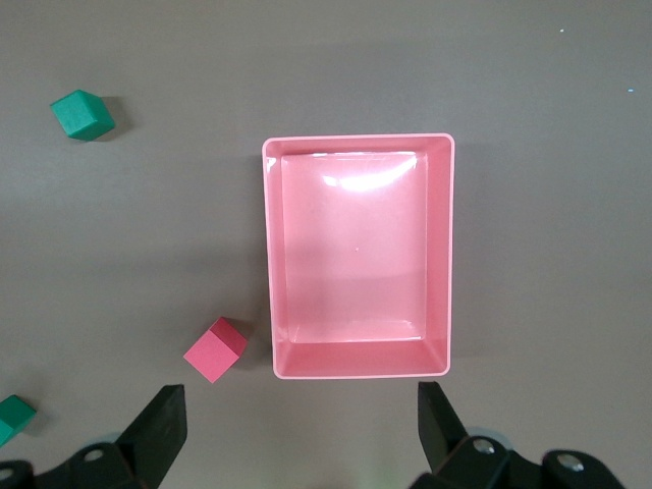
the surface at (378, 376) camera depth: 533 millimetres.
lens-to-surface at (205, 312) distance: 626 millimetres.
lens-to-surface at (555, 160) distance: 580 millimetres.
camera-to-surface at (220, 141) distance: 584 millimetres.
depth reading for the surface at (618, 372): 629 millimetres.
